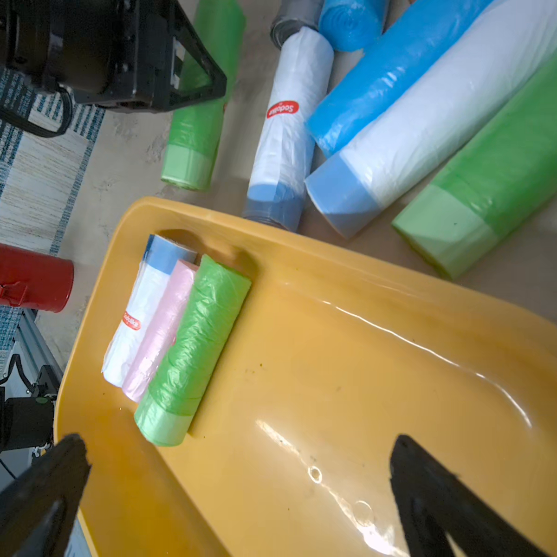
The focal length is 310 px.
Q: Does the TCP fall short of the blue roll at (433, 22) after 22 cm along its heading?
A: No.
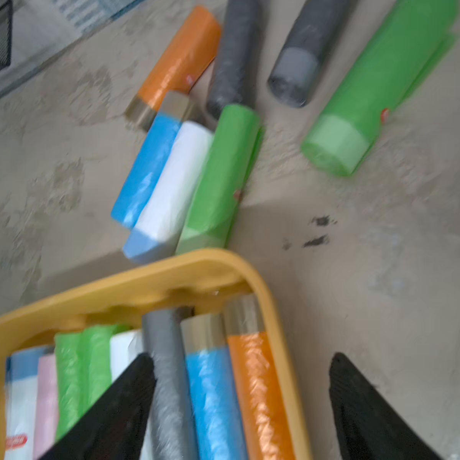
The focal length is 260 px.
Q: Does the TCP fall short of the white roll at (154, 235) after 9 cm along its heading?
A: Yes.
